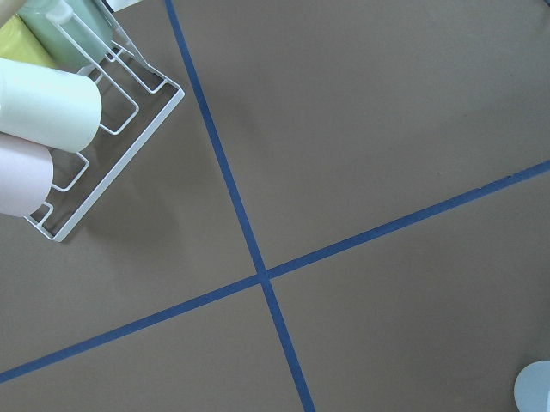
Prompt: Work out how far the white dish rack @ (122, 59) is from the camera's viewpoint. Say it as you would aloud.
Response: Fifty centimetres

